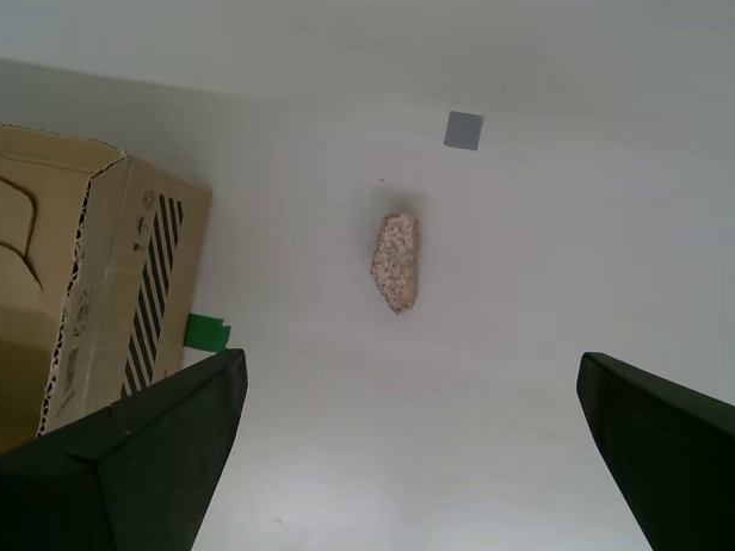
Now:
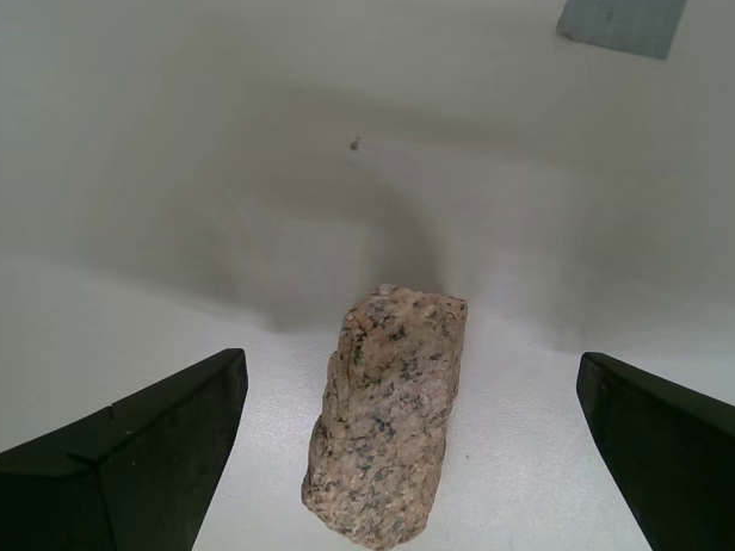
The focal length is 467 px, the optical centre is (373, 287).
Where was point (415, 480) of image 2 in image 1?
[405, 274]
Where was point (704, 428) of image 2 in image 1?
on the gripper
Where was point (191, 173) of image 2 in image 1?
[327, 190]
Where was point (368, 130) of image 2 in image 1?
[386, 174]
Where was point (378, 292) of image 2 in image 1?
[391, 213]
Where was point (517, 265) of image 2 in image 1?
[438, 215]
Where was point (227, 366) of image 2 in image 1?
on the gripper
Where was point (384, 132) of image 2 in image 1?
[391, 175]
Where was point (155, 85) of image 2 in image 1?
[317, 163]
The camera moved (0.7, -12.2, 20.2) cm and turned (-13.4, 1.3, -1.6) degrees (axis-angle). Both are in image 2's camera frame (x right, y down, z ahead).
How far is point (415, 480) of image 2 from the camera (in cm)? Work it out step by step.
In image 1: (405, 274)
Lens distortion: small
Corrected for the turn = (405, 274) rotated by (13.4, -1.3, 1.6) degrees = (397, 163)
Parallax in y = 163 − 480 = -317 px
Pixels from centre = 163 − 287 = -124 px
Depth = (focal length × move down − pixels from centre × move ahead) ÷ parallax = (467 × (-12.2) − (-124) × 20.2) ÷ (-317) = (-5697.4 − (-2504.8)) ÷ (-317) = -3192.6 ÷ (-317) = 10.1 cm
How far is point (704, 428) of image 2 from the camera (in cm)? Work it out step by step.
In image 1: it moves with the camera, so can't triangulate
Estimated depth ≈ 7.1 cm
